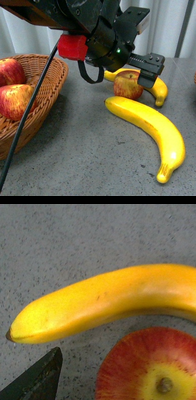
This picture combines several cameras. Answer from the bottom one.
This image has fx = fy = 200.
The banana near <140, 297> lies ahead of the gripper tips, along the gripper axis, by 1.8 inches.
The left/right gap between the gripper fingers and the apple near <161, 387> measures 0.3 inches right.
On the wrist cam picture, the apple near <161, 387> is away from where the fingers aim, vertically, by 0.3 inches down.
